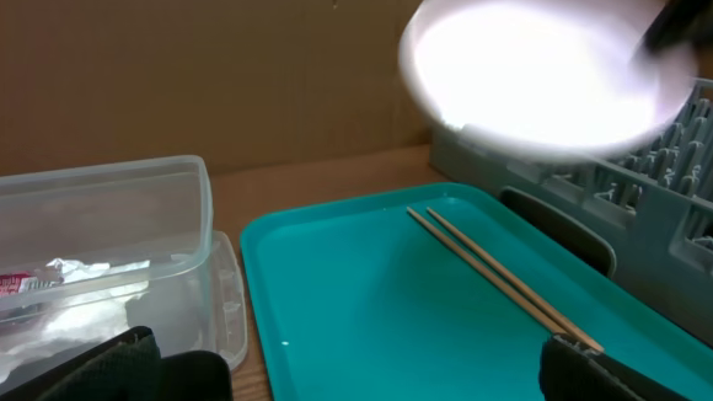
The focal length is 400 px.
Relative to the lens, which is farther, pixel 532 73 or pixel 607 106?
pixel 532 73

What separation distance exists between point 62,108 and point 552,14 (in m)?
0.553

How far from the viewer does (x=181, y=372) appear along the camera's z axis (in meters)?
0.249

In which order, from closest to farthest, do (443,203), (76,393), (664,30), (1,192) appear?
1. (76,393)
2. (664,30)
3. (1,192)
4. (443,203)

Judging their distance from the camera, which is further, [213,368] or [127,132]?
[127,132]

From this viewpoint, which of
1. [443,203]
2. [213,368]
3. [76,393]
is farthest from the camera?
[443,203]

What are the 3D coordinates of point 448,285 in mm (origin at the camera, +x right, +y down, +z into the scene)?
(85, 79, 371)

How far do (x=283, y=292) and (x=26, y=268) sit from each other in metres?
0.242

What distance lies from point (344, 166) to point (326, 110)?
0.090 m

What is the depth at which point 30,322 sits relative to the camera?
0.256 metres

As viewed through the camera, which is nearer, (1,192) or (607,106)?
(607,106)

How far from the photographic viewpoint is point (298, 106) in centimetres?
59.1

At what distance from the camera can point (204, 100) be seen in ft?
1.783

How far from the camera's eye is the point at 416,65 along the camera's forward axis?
11.56 inches

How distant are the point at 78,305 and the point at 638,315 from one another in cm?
41.8

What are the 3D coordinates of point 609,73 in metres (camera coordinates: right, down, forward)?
(0.180, -0.091, 0.286)

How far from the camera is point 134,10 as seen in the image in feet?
1.550

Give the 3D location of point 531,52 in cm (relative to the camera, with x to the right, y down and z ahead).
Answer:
(13.2, -11.1, 30.2)

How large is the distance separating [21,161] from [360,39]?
479 millimetres

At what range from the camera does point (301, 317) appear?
33.6 centimetres

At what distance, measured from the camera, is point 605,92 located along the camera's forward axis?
0.276 m

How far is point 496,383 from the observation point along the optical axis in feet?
0.918

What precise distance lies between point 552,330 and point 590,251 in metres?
0.116
